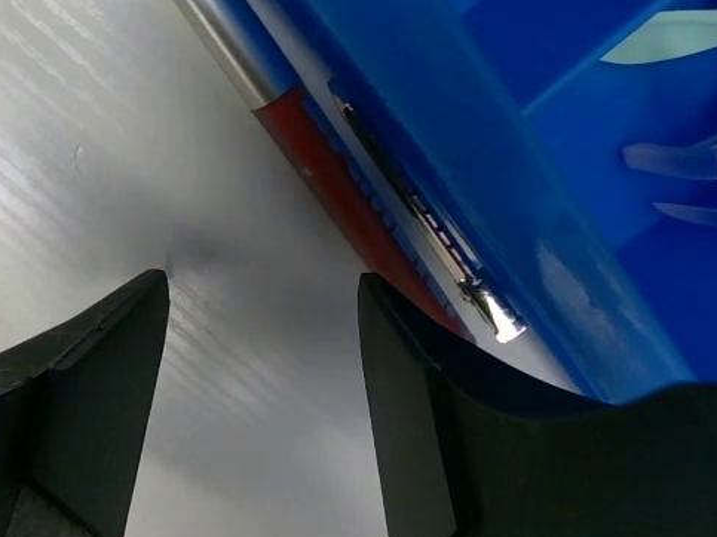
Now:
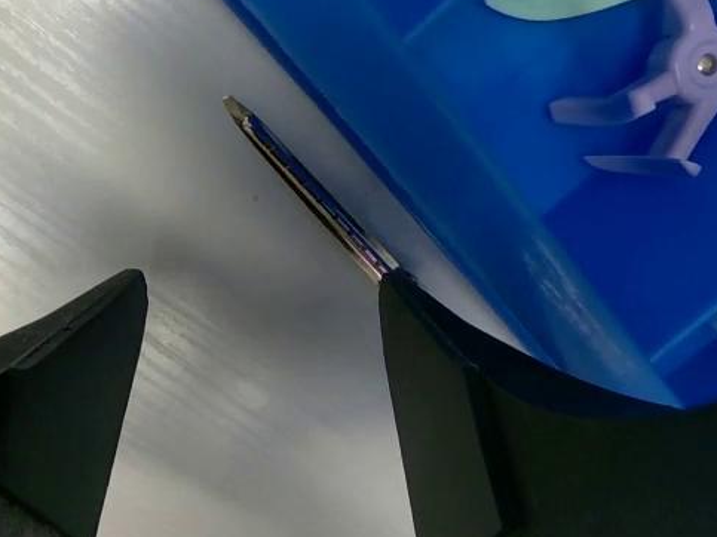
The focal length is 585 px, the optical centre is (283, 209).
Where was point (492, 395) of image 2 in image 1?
on the gripper
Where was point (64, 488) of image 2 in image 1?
on the gripper
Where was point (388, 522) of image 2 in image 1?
hidden
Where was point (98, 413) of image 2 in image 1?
on the gripper
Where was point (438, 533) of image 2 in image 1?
on the gripper
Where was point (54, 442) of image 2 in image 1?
on the gripper
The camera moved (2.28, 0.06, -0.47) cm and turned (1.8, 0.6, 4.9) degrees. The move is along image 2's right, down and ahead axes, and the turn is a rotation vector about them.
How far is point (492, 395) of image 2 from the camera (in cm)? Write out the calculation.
Same point in image 1: it moves with the camera, so can't triangulate
Depth ~ 7.4 cm
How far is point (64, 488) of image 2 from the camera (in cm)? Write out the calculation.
Same point in image 1: it moves with the camera, so can't triangulate
Depth ~ 9.6 cm
